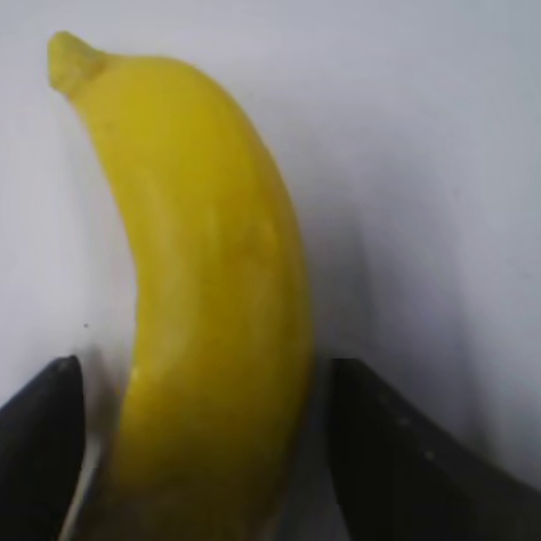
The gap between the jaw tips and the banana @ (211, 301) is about 3.9 cm.
